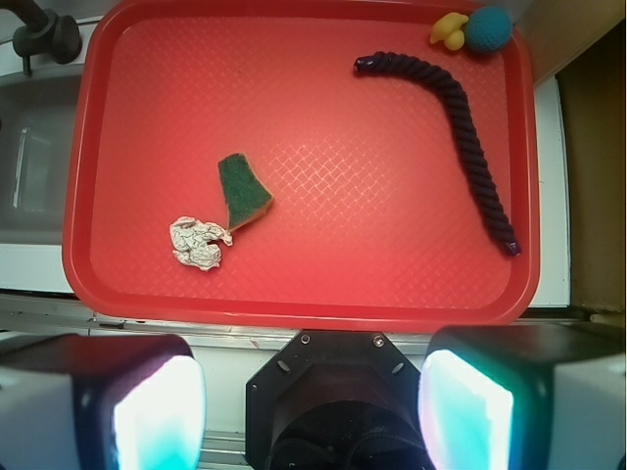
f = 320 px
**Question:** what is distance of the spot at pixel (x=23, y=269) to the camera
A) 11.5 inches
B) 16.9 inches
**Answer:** A) 11.5 inches

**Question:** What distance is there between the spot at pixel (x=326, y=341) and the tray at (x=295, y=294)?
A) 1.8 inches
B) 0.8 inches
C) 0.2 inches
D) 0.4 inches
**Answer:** A) 1.8 inches

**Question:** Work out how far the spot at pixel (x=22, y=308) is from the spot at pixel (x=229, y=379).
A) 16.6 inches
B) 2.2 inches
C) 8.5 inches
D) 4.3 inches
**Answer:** C) 8.5 inches

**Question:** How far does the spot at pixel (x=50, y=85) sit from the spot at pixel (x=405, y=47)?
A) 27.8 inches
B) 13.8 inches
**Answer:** B) 13.8 inches

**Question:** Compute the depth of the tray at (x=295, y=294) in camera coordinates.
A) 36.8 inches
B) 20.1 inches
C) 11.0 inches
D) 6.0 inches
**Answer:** C) 11.0 inches

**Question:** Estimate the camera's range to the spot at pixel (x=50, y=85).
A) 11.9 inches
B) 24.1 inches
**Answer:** A) 11.9 inches

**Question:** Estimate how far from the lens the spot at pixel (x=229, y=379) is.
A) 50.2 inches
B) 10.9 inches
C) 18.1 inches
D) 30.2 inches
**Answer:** B) 10.9 inches

